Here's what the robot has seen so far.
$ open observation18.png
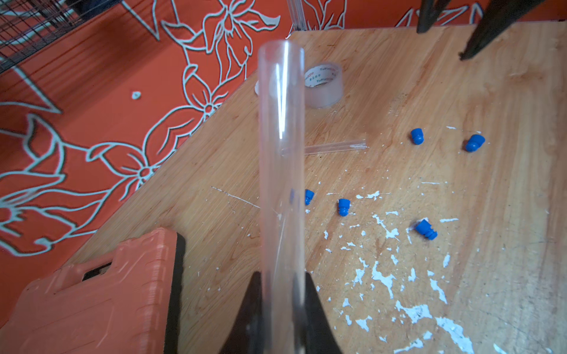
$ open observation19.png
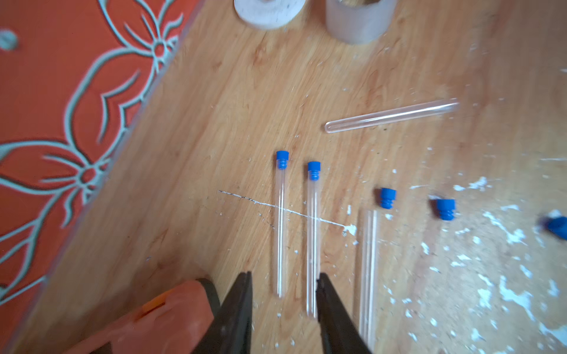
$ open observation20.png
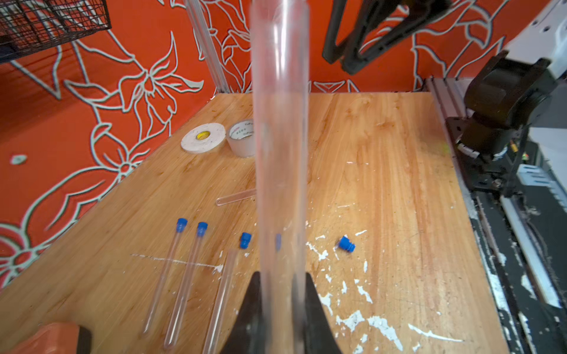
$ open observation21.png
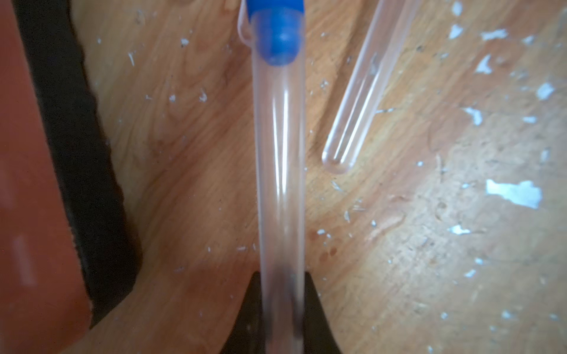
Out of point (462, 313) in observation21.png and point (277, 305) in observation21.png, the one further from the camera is point (462, 313) in observation21.png.
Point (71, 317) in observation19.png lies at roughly 26.6 centimetres from the camera.
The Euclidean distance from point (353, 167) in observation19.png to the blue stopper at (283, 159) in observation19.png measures 8.8 centimetres.
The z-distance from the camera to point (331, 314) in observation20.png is 24.0 centimetres.
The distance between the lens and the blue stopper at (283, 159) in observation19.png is 25.5 centimetres.
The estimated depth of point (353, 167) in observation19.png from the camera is 24.4 centimetres.
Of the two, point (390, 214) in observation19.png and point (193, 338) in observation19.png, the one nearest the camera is point (193, 338) in observation19.png.
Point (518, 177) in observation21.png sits 7.8 centimetres from the camera.
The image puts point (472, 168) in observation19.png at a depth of 21.9 centimetres.
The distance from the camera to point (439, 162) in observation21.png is 8.3 centimetres.
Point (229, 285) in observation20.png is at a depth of 28.2 centimetres.
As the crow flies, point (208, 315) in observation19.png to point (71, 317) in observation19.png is 22.7 centimetres.
